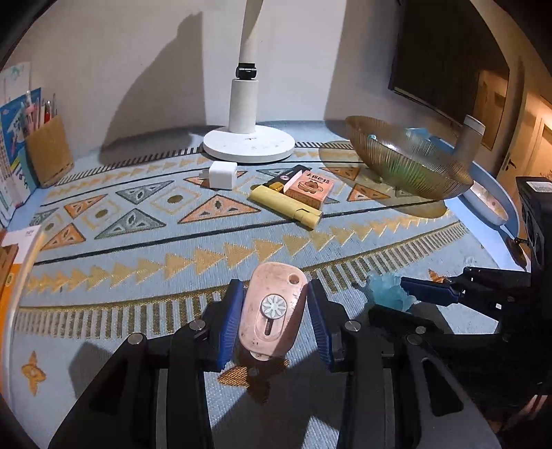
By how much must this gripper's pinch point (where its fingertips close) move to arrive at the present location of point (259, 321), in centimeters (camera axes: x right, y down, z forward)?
(-0.7, 1.4, -2.4)

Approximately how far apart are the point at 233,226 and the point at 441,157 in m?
0.464

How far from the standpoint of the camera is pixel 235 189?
9.72 inches

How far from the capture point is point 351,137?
30.6 centimetres

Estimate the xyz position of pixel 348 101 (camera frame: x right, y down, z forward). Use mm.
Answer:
(187, -320, 433)

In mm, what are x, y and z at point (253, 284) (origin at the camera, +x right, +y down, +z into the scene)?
(-12, 31, 118)

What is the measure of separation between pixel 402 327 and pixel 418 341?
6.2 centimetres

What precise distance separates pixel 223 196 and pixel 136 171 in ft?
0.532

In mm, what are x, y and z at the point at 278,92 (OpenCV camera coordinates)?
(11, -291, 379)

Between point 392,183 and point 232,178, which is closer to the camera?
point 232,178

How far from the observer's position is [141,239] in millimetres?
174

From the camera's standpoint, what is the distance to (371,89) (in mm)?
416

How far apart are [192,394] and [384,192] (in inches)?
13.03

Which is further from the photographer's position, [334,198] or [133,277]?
[334,198]

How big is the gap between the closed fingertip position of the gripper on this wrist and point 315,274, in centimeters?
5.3

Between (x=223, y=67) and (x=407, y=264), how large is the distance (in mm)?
438

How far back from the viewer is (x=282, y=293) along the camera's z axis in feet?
0.379

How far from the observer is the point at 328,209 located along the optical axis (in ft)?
0.780

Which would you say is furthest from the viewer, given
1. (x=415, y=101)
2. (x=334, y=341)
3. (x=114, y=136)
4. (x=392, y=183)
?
(x=415, y=101)

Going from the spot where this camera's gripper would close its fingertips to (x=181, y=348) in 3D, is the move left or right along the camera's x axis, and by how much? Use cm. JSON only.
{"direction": "left", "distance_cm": 3.2}

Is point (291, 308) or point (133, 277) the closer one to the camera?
point (291, 308)

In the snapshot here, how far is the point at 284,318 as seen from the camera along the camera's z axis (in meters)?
0.107

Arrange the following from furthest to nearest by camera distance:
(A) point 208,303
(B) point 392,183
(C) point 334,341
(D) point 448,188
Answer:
(B) point 392,183 → (D) point 448,188 → (A) point 208,303 → (C) point 334,341

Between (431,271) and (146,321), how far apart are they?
272mm

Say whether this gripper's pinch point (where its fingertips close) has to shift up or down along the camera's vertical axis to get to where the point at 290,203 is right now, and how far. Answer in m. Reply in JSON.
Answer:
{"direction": "up", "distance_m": 0.063}

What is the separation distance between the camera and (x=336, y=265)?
180mm

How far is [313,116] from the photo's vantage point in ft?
1.453
